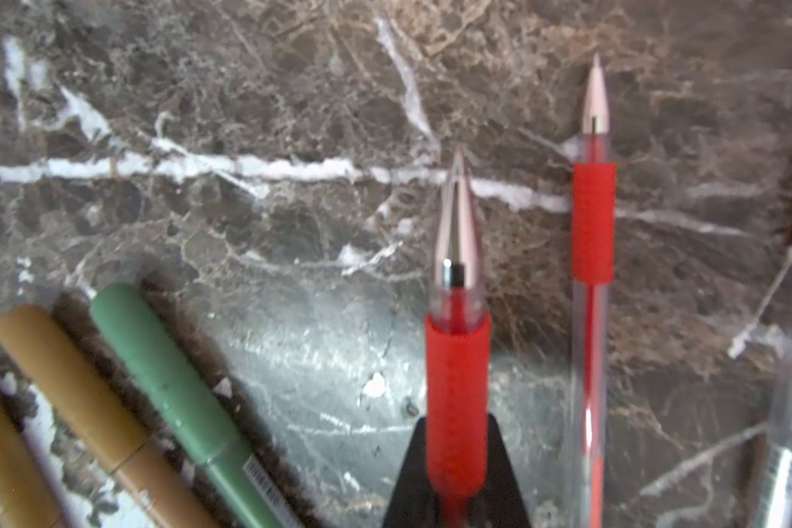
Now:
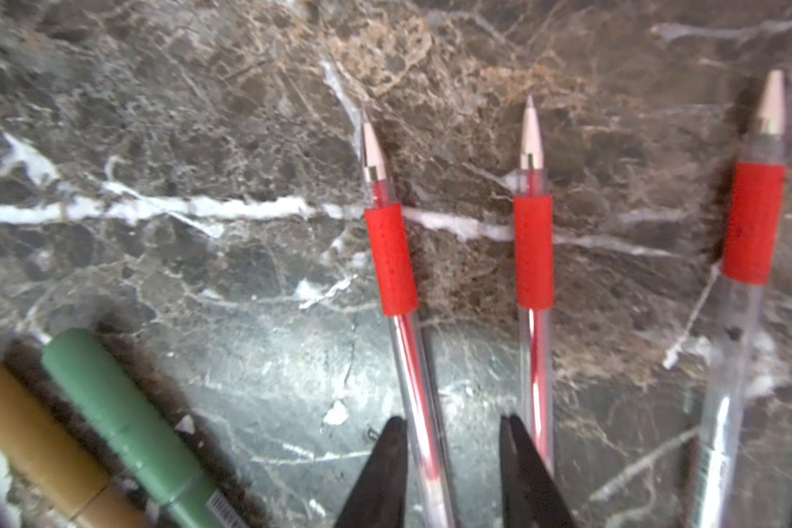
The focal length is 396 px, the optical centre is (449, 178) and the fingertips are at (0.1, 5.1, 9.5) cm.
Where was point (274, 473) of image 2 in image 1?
[309, 443]
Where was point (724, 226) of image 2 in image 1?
out of view
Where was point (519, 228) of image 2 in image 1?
[578, 197]
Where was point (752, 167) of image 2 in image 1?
out of view
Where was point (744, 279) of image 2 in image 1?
out of view
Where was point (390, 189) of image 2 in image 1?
[441, 153]
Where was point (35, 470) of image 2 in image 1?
[79, 421]
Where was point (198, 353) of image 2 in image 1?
[239, 315]
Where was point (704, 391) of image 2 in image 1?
[773, 385]
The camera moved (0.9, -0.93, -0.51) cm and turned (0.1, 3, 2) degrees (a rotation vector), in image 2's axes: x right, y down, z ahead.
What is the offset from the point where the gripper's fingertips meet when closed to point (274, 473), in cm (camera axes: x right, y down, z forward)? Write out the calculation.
Match in image 1: (309, 443)
Lens distortion: small
With the camera's turn undone = (309, 443) rotated by (-0.1, -3, -2) degrees = (295, 454)
Disparity in x = 295 - 274 = 21 px
Pixels from centre = 295 - 449 = -154 px
Depth = (focal length * move right - pixels from centre * move ahead) / disparity = (396 * 0.9 - (-154) * (-0.51)) / 21 = (356.4 - 78.54) / 21 = 277.86 / 21 = 13.2 cm
Right of the camera ≈ -5.9 cm
Down from the camera ≈ 9.2 cm
Offset = (right, down, depth) - fingertips = (-5.9, 9.2, 13.2) - (0.1, 5.1, 9.5) = (-6.0, 4.1, 3.7) cm
Between the fingers? no
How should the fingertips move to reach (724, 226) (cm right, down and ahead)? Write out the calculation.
Match in image 1: out of view, so can't triangulate
Depth ≈ 11.2 cm
Right of the camera = (x - centre x) * depth / focal length = (724 - 449) * 11.2 / 396 = 7.8 cm
Down from the camera = (y - centre y) * depth / focal length = (226 - 178) * 11.2 / 396 = 1.4 cm
Offset = (right, down, depth) - fingertips = (7.8, 1.4, 11.2) - (0.1, 5.1, 9.5) = (7.7, -3.7, 1.7) cm
Between the fingers? no
